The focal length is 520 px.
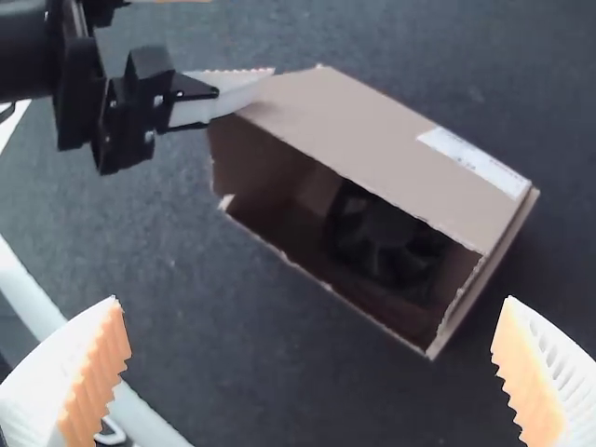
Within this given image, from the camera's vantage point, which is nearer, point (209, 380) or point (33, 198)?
point (209, 380)

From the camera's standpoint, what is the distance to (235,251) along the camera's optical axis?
1.419ft

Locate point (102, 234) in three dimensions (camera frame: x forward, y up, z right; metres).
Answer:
(0.474, 0.000, -0.200)

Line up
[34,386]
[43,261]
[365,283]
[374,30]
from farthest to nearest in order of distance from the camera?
[43,261], [374,30], [365,283], [34,386]

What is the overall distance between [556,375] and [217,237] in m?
0.367

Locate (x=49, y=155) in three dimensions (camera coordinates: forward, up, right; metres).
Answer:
(0.518, 0.091, -0.295)

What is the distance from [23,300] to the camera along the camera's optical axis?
0.490 metres

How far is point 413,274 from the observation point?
37.1 cm

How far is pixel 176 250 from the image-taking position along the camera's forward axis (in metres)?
0.448

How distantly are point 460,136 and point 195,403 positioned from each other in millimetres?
321

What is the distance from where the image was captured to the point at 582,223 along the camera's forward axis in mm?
362

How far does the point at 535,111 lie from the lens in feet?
1.278

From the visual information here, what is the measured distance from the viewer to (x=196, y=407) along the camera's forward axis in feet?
1.363

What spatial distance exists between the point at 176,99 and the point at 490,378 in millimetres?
298

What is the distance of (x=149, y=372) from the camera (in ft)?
1.422

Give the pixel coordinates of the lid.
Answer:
(372, 141)

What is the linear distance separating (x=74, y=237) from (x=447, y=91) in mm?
389

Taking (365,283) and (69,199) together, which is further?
(69,199)
